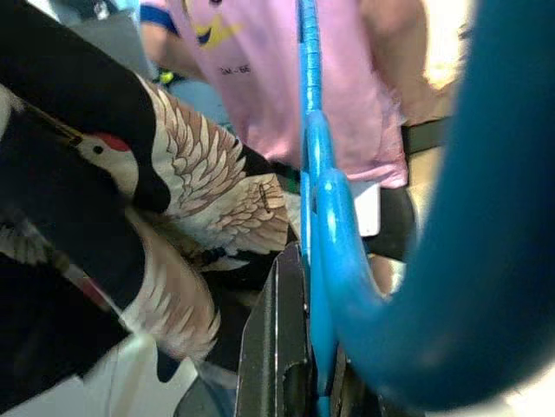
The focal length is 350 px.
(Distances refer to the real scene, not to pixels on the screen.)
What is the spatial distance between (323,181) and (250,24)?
0.469 meters

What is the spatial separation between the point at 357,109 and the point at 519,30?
0.475 m

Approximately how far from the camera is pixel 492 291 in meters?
0.035

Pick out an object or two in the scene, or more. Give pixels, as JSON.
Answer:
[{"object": "bar", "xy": [313, 260]}]

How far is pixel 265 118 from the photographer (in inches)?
21.30

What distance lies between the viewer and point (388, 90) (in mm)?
495

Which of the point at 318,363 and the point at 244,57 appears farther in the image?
the point at 244,57

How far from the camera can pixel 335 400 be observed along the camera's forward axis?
6.1 centimetres

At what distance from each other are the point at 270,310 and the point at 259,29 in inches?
18.57

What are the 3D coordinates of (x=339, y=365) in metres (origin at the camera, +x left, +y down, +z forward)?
(-0.011, 0.028, 0.062)

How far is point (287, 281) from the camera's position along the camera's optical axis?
0.078 m

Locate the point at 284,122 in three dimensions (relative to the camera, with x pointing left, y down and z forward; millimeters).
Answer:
(-9, -121, 525)

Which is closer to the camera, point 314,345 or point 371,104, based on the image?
point 314,345

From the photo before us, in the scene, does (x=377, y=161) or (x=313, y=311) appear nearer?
(x=313, y=311)

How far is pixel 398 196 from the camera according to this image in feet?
1.977

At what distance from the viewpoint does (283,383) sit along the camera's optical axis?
6.1 centimetres

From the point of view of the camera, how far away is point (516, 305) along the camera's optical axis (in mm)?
35
